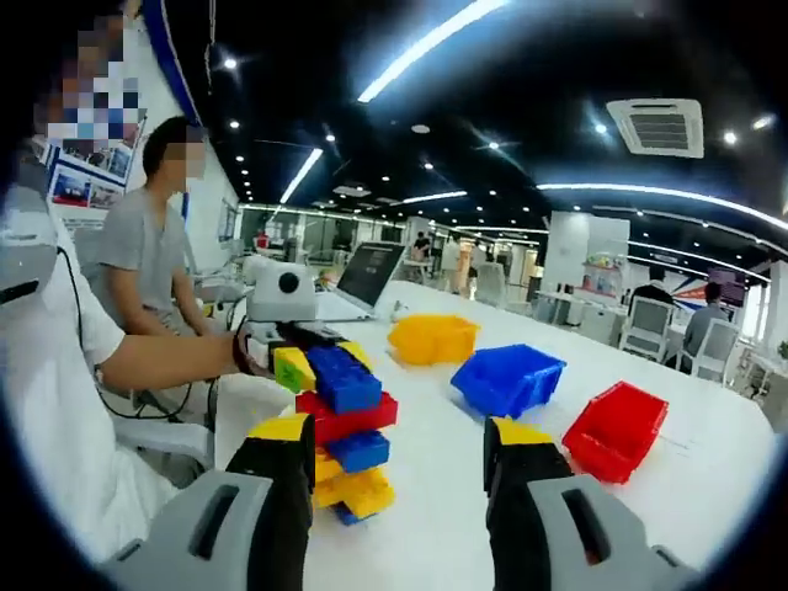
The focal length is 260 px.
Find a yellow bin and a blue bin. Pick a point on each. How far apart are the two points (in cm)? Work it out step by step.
Yellow bin: at (431, 336), depth ≈ 50.4 cm
Blue bin: at (507, 378), depth ≈ 44.8 cm
Gap across the image ≈ 16.3 cm
Depth gap = 50.4 - 44.8 = 5.6 cm
Total distance = √(gap across the image² + depth gap²) = √(16.3² + 5.6²) = 17.2 cm
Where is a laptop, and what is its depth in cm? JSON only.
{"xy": [369, 273], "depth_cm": 88.4}
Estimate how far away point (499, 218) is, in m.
5.11
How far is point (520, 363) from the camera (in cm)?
44.5
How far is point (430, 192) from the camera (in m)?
5.04
